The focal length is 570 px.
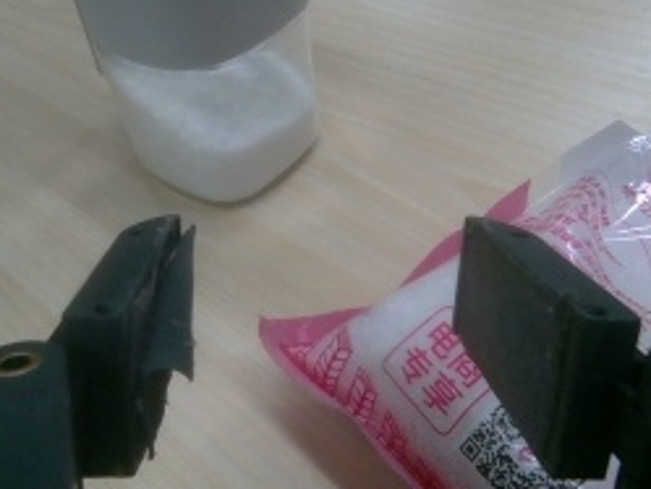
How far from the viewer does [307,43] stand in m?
0.226

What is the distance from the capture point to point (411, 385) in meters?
0.144

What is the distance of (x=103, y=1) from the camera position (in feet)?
0.591

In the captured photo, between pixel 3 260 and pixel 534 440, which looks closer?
pixel 534 440

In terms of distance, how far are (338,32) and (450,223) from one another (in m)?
0.161

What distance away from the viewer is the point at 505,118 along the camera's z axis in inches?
10.53

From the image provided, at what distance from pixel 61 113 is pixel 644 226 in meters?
0.274

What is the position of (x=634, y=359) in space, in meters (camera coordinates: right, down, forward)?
(0.037, 0.014, 0.073)

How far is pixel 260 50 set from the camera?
0.650 feet

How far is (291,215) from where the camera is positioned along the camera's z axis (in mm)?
234

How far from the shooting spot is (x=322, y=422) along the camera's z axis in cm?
17.6

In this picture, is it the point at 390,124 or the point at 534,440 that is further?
the point at 390,124

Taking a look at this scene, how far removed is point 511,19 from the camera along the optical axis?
0.326m

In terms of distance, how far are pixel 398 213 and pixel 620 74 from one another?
0.144 m

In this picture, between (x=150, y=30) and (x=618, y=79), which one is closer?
(x=150, y=30)

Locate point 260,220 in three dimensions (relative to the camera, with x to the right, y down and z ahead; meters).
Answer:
(-0.027, -0.010, 0.233)

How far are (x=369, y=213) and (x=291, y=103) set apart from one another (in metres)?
0.055

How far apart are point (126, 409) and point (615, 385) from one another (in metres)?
0.059

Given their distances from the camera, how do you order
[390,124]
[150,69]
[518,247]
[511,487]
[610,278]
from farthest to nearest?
[390,124] → [150,69] → [610,278] → [511,487] → [518,247]

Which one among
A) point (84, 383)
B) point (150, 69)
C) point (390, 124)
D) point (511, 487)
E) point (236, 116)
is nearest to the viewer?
point (84, 383)

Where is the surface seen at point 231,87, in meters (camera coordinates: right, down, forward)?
(-0.035, -0.058, 0.204)

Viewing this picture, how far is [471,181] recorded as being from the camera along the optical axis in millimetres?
241

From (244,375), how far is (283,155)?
9.6 cm
